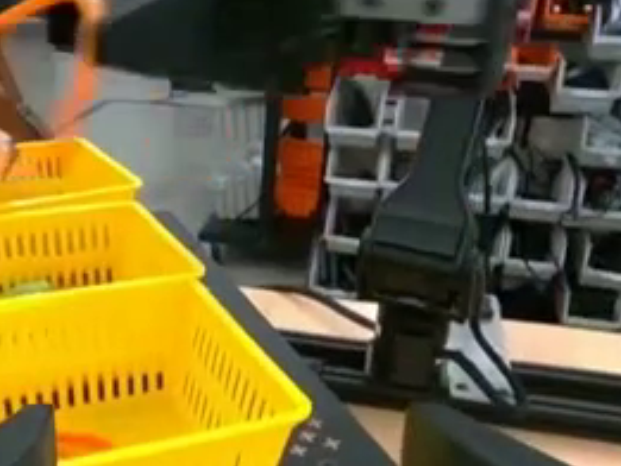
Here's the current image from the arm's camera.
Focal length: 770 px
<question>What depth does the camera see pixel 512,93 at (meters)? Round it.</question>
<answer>It's roughly 2.17 m from the lens.</answer>
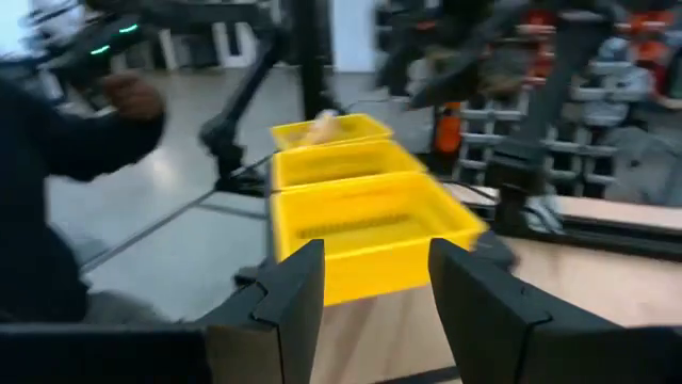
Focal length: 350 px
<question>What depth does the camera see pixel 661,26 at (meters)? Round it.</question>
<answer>It's roughly 1.62 m from the lens.</answer>
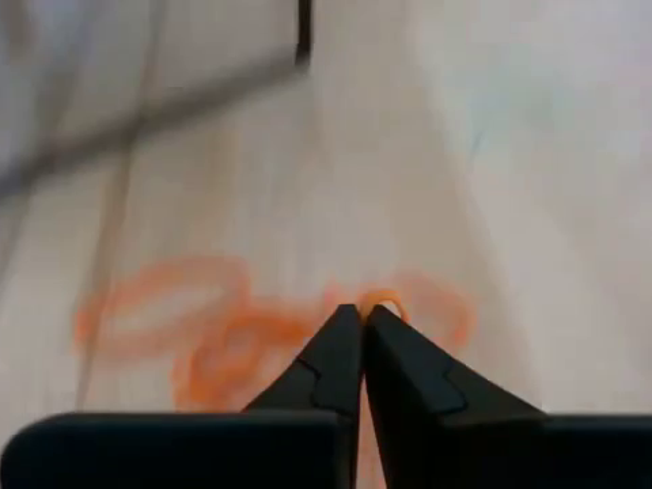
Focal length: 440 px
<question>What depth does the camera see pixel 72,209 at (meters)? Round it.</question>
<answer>It's roughly 0.23 m from the lens.</answer>
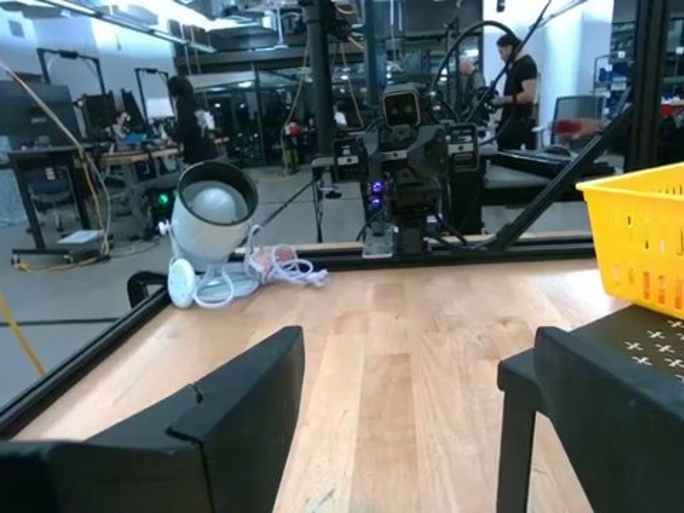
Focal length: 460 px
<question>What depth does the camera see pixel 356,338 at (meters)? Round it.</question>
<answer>It's roughly 0.54 m from the lens.</answer>
